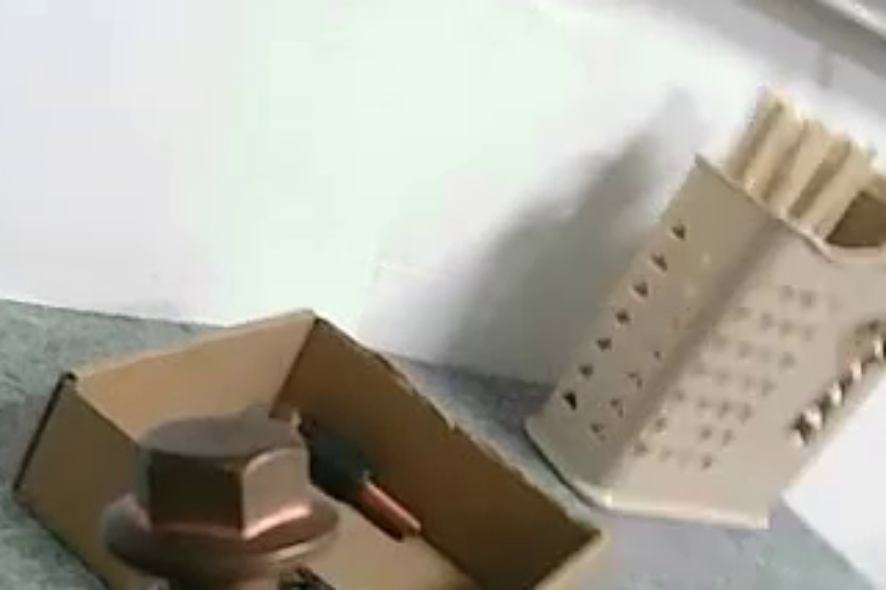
which of the copper bolt at pixel (x=222, y=511) and the beige perforated holder at pixel (x=751, y=328) does the camera see from farther away
1: the copper bolt
2: the beige perforated holder
2
longest dimension the beige perforated holder at pixel (x=751, y=328)
1: 10 cm
2: 44 cm
3: 21 cm
4: 92 cm
3
